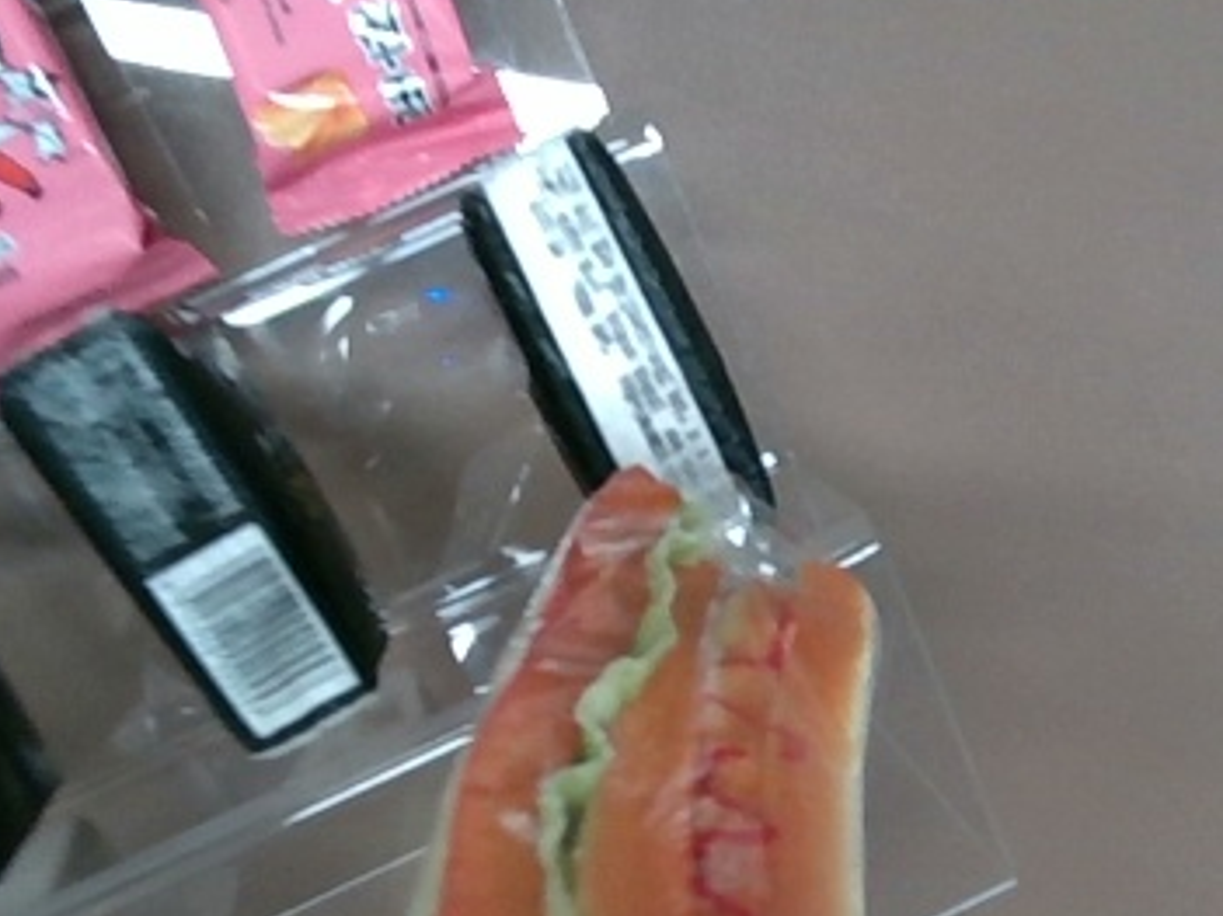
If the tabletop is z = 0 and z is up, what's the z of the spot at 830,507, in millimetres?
It's 0mm up.

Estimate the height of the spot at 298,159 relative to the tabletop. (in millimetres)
Its height is 60mm.

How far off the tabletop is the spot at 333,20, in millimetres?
It's 64mm up.

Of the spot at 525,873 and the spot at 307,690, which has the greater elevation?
It's the spot at 525,873.

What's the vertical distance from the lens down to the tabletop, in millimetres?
It's 369mm up.

